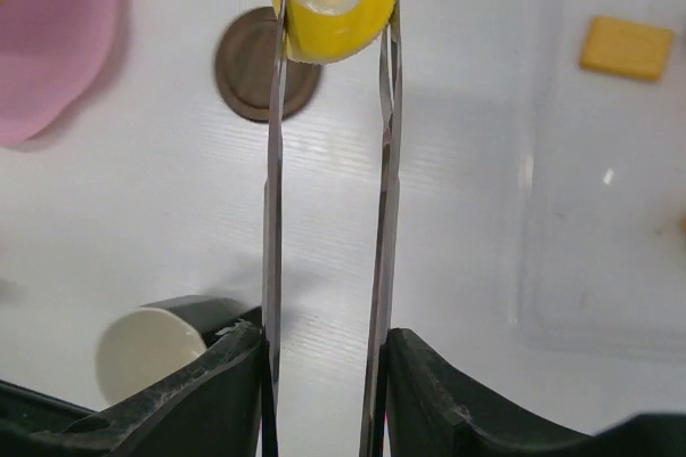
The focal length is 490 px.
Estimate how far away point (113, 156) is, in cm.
42.5
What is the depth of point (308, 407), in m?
0.419
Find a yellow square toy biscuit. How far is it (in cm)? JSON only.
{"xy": [626, 46], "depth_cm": 34.2}
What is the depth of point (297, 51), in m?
0.165
